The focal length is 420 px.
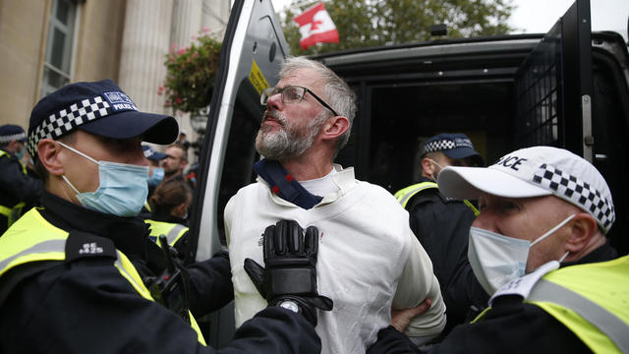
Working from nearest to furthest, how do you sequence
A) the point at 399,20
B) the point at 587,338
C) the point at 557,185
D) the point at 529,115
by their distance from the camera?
the point at 587,338, the point at 557,185, the point at 529,115, the point at 399,20

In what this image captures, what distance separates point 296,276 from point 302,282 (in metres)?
0.03

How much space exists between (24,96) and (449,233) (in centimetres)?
798

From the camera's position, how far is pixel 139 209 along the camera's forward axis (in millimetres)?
1668

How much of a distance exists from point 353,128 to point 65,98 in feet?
8.38

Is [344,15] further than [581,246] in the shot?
Yes

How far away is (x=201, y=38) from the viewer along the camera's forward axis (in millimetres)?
8086

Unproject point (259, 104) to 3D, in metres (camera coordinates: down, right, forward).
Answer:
(-0.49, -0.37, 2.81)

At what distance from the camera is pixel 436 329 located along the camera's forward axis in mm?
1819

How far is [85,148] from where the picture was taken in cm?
153

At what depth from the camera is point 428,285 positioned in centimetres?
172

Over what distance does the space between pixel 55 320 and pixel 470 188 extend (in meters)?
1.45

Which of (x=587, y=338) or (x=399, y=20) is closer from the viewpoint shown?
(x=587, y=338)

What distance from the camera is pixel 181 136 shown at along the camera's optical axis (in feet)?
30.6

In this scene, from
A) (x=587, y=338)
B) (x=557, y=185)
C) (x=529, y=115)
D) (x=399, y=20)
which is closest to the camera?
(x=587, y=338)

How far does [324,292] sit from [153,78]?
1146cm

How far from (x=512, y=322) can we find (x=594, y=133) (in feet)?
5.06

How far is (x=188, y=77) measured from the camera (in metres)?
7.70

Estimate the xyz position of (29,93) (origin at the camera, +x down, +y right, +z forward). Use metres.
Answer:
(-1.53, -5.23, 7.63)

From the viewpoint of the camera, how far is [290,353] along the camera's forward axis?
1226 mm

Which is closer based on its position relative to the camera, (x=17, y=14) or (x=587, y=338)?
(x=587, y=338)

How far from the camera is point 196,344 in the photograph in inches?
47.9

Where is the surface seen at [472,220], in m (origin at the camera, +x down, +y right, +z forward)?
(0.26, 0.93, 2.45)
